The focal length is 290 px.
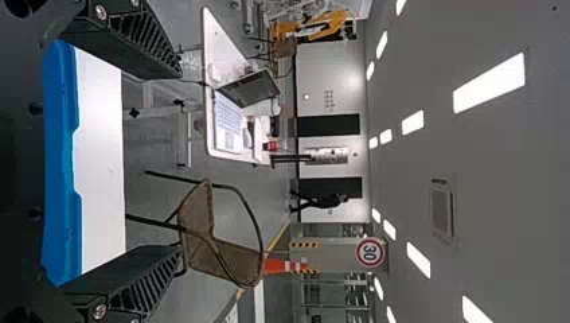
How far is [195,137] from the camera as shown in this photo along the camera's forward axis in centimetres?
258.7

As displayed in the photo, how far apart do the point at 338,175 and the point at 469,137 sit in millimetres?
6125

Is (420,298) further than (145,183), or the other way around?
(420,298)

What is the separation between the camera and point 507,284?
2.647m

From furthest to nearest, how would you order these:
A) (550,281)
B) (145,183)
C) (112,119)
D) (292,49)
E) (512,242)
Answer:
(292,49) → (512,242) → (550,281) → (145,183) → (112,119)

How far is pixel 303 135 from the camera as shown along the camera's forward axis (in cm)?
915.4

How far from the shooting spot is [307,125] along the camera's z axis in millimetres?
9064

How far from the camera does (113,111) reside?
0.543 meters

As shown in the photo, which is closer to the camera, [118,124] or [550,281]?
[118,124]

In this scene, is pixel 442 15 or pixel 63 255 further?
pixel 442 15

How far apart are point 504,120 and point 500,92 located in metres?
0.262

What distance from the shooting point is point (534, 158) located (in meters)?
2.251

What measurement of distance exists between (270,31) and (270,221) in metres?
3.924

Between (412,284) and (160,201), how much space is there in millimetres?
5300

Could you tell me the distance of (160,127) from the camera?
6.722ft

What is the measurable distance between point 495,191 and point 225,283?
2960 millimetres

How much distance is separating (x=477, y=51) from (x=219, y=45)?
292.1cm

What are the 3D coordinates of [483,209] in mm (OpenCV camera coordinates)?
(2014, 511, 3011)

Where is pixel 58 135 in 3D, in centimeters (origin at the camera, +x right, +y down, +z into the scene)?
(-28.9, -3.1, 36.2)

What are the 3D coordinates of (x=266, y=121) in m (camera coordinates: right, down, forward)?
(-0.165, -0.279, 2.130)

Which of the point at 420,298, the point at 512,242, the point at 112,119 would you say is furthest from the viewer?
the point at 420,298

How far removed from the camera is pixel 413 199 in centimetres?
539.0

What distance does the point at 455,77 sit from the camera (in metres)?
3.568
